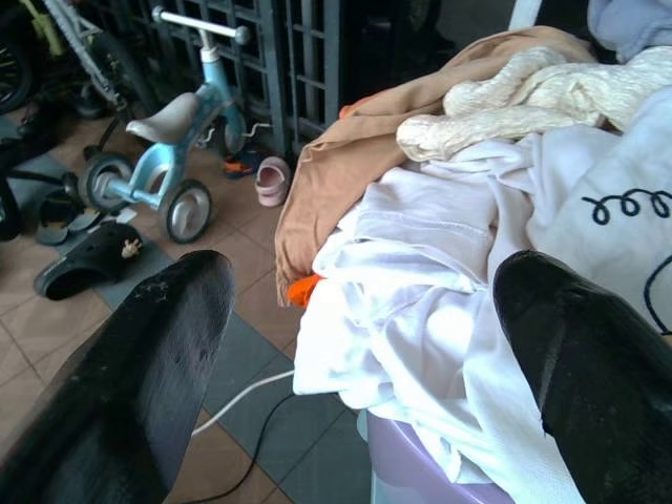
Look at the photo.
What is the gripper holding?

Nothing; it's open

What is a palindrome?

A palindrome is a word or phrase that reads the same forwards and backwards.

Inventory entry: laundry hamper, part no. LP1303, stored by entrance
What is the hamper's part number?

LP1303

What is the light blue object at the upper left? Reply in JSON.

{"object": "small child's balance bike"}

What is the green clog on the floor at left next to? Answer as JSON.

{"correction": "the clog at left is black, not green", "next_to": "a pair of sandals"}

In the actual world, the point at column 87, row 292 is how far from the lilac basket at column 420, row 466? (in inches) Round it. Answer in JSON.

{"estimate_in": 39}

